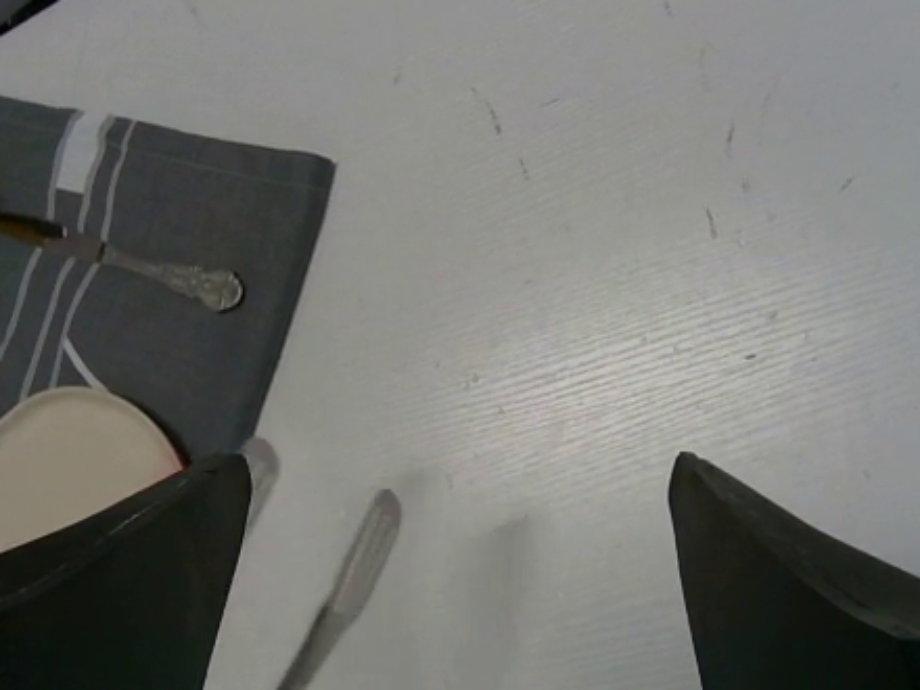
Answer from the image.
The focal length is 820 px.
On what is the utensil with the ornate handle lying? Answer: On a dark grey striped cloth
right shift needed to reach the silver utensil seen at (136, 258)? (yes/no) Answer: no
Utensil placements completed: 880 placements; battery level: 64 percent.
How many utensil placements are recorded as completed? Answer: 880 placements
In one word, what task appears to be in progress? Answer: Table-setting
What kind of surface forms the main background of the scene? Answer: The surface is a white, wood-grained tabletop with some dark scuff marks.
